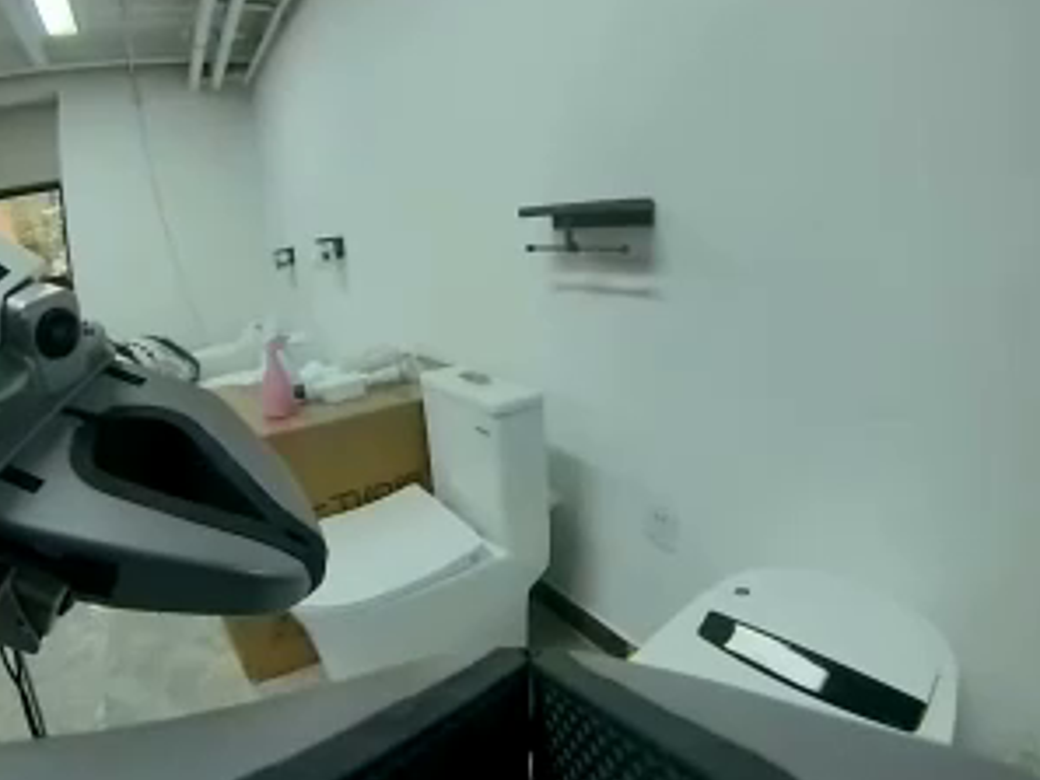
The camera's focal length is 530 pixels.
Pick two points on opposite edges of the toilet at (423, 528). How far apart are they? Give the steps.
Real span ≈ 47.3 cm
Endpoints: (356, 510), (545, 563)
Span in the image = √((545 − 356)² + (563 − 510)²) = 196 px
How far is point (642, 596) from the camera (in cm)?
117.1
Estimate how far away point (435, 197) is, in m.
1.586
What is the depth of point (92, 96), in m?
3.236
